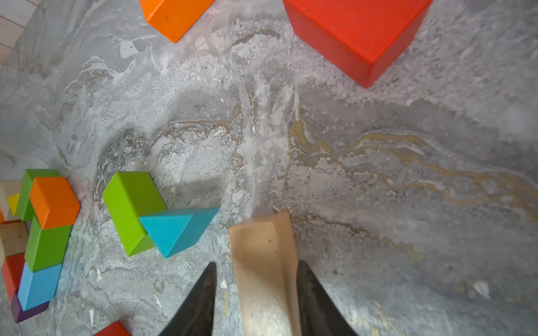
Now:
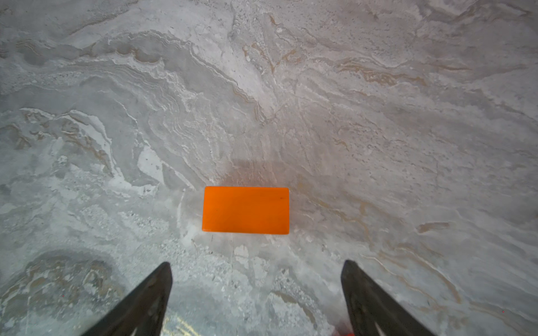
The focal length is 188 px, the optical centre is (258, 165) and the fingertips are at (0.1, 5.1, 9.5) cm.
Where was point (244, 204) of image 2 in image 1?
out of view
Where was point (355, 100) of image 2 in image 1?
out of view
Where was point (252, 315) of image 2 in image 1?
[225, 75]
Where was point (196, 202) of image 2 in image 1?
[160, 41]
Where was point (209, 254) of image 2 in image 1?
[180, 65]
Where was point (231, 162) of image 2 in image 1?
out of view
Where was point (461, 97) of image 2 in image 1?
out of view
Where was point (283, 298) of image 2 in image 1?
[242, 41]
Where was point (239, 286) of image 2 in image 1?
[208, 65]
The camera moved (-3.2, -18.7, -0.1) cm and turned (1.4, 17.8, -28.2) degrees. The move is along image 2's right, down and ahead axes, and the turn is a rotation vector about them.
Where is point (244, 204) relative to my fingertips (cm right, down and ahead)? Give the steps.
Match in image 1: out of view, so can't triangulate
Estimated depth ≈ 13.0 cm
Right of the camera ≈ -0.9 cm
Down from the camera ≈ 2.5 cm
From the fingertips = (right, down, depth) − fingertips = (-0.9, 2.5, 13.0) − (0.1, 5.1, 9.5) = (-1.0, -2.6, 3.5) cm
Is that point where the fingertips would close? no
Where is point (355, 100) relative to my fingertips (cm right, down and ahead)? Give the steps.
Match in image 1: out of view, so can't triangulate
Estimated depth ≈ 16.7 cm
Right of the camera ≈ 8.6 cm
Down from the camera ≈ -5.4 cm
From the fingertips = (right, down, depth) − fingertips = (8.6, -5.4, 16.7) − (0.1, 5.1, 9.5) = (8.5, -10.5, 7.2) cm
Is that point where the fingertips would close? no
